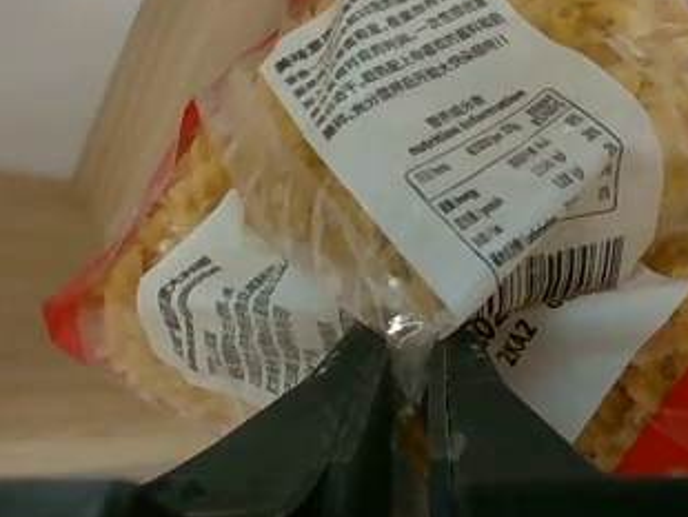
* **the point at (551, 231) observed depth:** 13 centimetres
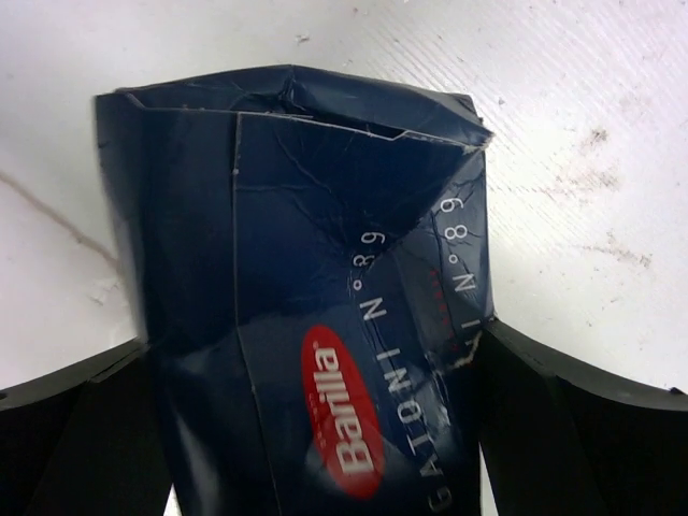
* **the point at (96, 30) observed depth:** 24 centimetres
